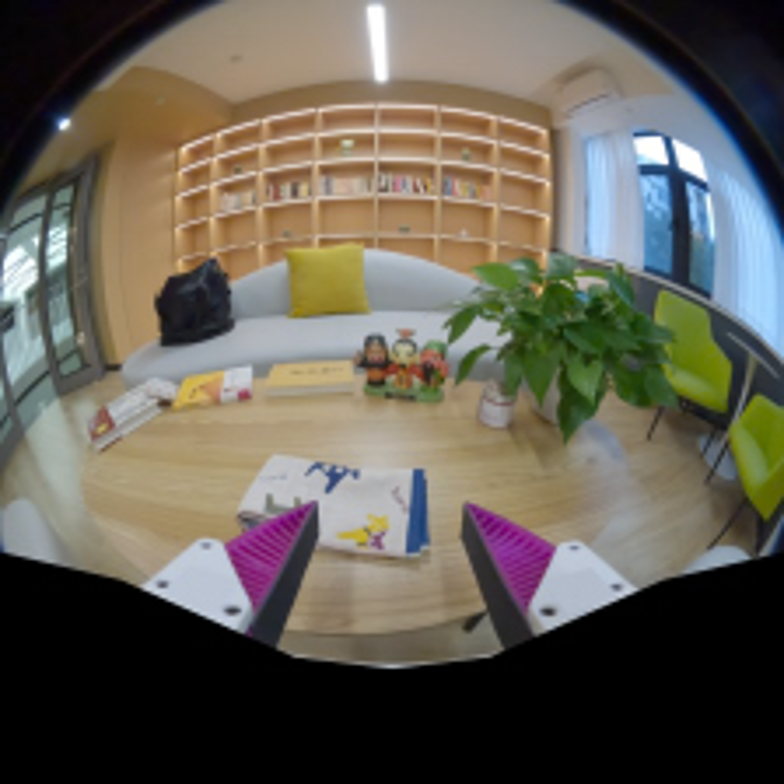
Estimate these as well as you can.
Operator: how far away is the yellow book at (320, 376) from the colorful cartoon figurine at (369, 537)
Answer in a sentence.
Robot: From the colorful cartoon figurine at (369, 537) to the yellow book at (320, 376) it is 43.1 cm.
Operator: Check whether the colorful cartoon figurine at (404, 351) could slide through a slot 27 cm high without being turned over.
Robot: yes
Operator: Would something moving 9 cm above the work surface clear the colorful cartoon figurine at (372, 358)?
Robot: no
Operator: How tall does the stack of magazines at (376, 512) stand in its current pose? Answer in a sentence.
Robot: The stack of magazines at (376, 512) rises 3.6 cm from the work surface.
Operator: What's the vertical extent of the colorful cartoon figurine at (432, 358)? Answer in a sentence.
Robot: The colorful cartoon figurine at (432, 358) stands 10.9 cm high.
